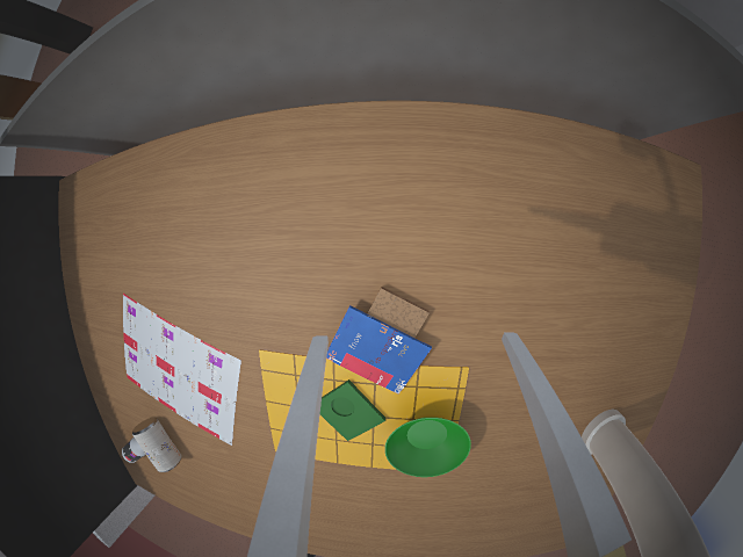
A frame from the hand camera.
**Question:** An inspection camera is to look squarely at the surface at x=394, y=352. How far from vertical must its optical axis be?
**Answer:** 8 degrees

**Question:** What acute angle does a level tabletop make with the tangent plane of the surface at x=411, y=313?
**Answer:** 0 degrees

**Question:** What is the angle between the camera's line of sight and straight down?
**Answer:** 13 degrees

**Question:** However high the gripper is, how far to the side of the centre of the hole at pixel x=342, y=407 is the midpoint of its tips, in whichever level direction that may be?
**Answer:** 9 in

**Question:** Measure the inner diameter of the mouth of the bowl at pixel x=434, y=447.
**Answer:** 5 in

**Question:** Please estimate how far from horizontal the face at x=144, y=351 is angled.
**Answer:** 0 degrees

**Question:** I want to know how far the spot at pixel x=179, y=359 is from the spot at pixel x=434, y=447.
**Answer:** 18 in

